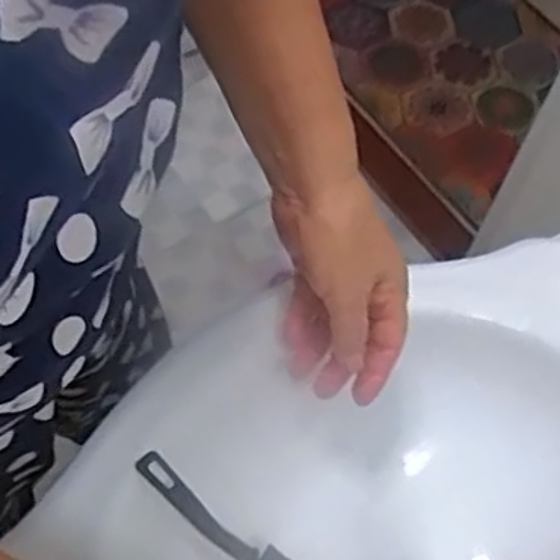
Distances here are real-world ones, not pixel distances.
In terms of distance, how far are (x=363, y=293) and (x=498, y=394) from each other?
0.616 ft

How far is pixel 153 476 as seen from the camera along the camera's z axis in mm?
529

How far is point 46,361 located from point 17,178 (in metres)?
0.196

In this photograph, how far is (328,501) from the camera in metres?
0.638

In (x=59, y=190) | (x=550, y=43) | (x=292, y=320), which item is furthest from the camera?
(x=550, y=43)

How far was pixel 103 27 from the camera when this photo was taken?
1.008 feet

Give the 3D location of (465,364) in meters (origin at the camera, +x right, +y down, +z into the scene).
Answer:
(0.137, 0.063, 0.634)

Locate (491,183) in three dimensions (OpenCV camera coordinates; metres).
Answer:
(0.385, -0.175, 1.588)

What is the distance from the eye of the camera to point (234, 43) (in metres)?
0.455

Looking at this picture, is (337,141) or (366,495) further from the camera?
(366,495)

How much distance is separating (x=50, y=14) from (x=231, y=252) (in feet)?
4.132

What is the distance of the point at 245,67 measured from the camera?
0.458 meters

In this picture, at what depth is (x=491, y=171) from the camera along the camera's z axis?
1.607 meters

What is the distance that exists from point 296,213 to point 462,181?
3.807ft

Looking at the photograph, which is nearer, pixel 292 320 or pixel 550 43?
pixel 292 320

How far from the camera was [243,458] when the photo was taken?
2.103 ft

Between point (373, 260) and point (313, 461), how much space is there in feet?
0.714

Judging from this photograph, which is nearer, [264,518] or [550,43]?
[264,518]

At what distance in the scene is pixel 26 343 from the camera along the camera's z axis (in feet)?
1.442

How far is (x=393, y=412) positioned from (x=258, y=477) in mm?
113

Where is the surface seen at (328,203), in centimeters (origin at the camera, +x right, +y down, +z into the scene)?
(2.7, -4.2, 47.8)

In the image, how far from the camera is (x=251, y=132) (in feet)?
1.577

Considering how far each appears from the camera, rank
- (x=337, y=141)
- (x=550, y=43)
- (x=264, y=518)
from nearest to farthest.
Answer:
(x=337, y=141) → (x=264, y=518) → (x=550, y=43)
